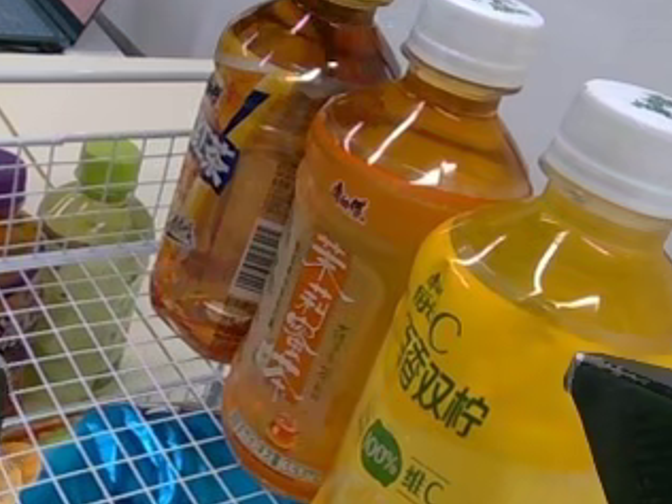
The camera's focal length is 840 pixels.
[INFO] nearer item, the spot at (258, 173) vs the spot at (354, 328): the spot at (354, 328)
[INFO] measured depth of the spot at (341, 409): 26.7 cm
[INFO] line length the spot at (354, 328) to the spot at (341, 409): 3.1 cm
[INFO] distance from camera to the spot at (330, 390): 26.5 cm
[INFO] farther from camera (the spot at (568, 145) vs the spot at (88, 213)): the spot at (88, 213)
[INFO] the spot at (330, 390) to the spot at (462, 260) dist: 9.4 cm
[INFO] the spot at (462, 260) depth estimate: 18.6 cm
